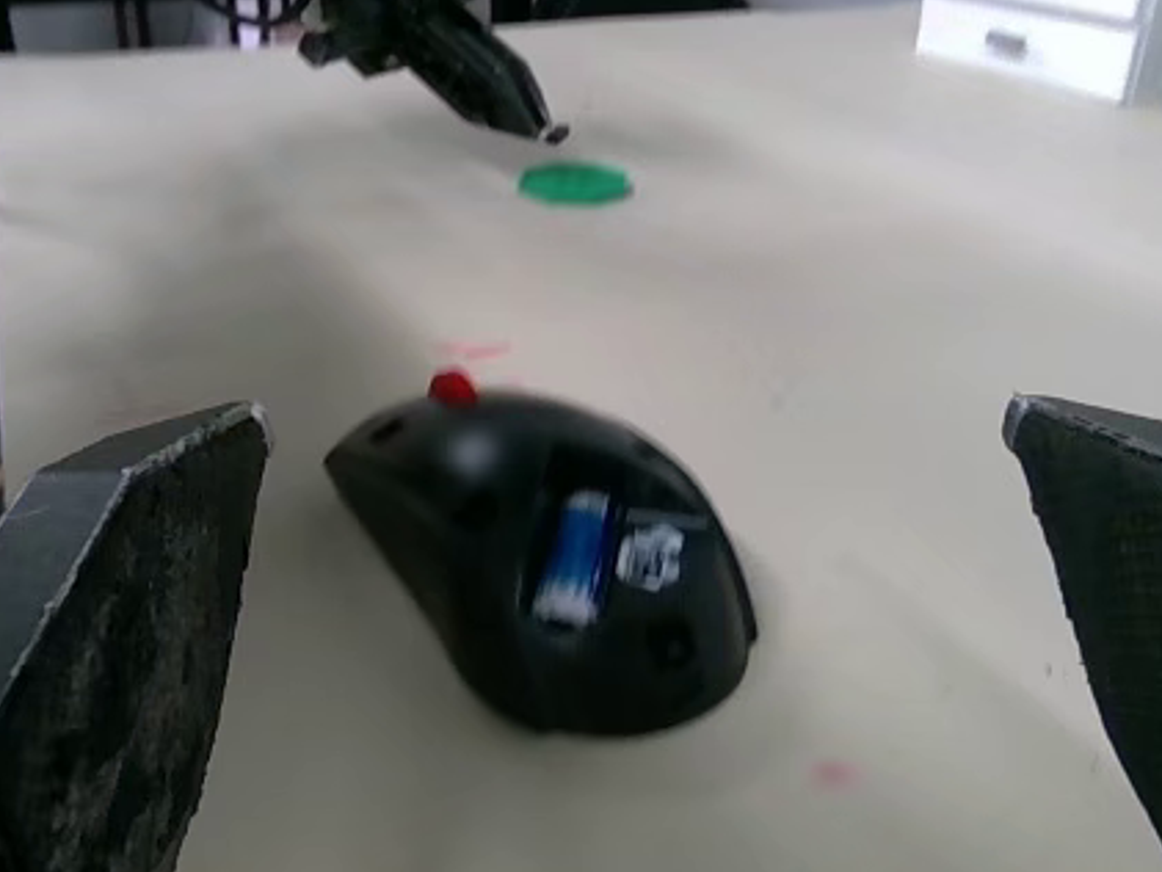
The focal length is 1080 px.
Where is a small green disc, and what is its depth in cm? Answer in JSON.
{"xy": [564, 183], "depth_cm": 45.8}
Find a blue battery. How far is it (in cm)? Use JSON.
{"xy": [569, 597], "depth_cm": 19.0}
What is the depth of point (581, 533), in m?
0.202
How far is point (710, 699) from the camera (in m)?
0.188
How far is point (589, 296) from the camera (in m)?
0.363
